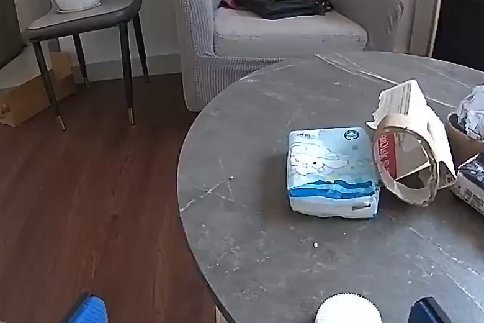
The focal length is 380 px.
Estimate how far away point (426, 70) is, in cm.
42.9
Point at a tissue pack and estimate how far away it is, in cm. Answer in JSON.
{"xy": [331, 175], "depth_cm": 23.0}
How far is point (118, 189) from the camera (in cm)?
108.0
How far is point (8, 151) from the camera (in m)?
1.275
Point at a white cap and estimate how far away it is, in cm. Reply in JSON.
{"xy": [349, 321], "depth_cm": 16.3}
